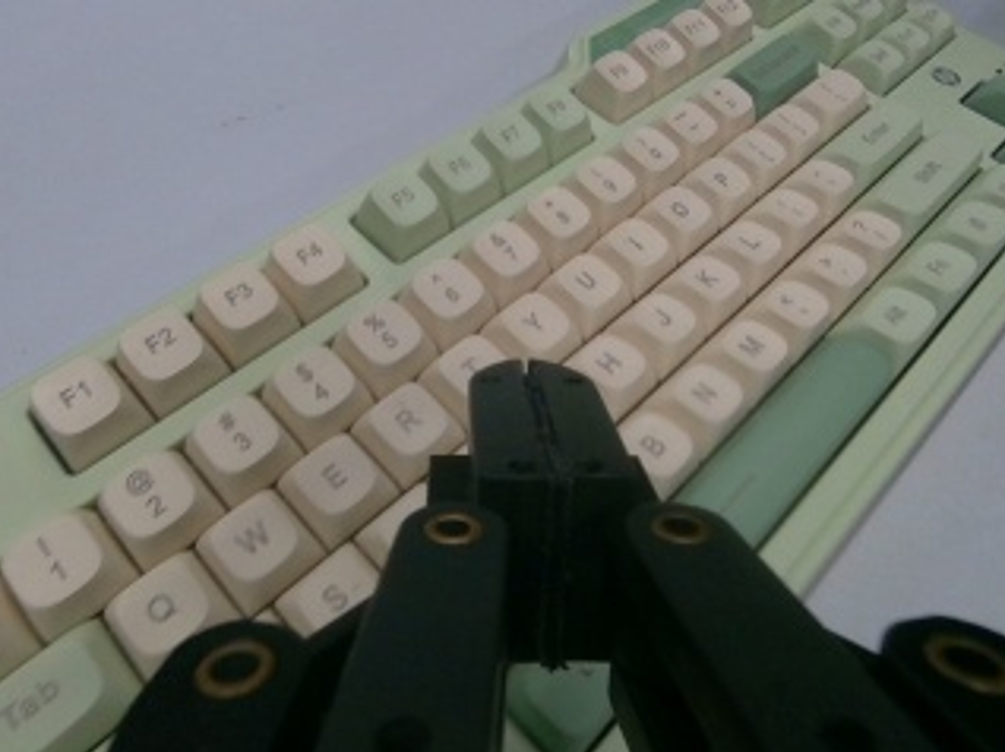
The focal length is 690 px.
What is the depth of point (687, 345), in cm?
15.9
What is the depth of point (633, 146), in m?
0.189
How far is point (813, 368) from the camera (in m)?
0.157
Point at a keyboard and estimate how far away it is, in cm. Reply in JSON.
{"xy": [760, 213], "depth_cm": 18.3}
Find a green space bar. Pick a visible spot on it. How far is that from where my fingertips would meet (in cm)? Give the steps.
Where the fingertips would meet: pixel (511, 425), depth: about 11.4 cm
Green space bar: pixel (756, 475), depth: about 14.0 cm
Forward = object depth - fingertip depth = 14.0 - 11.4 = 2.6 cm
Right of the fingertips: about 5.3 cm
Down from the fingertips: about 1.2 cm
Total distance = sqrt(forward^2 + right^2 + down^2) = sqrt(2.6^2 + 5.3^2 + 1.2^2) = 6.0 cm
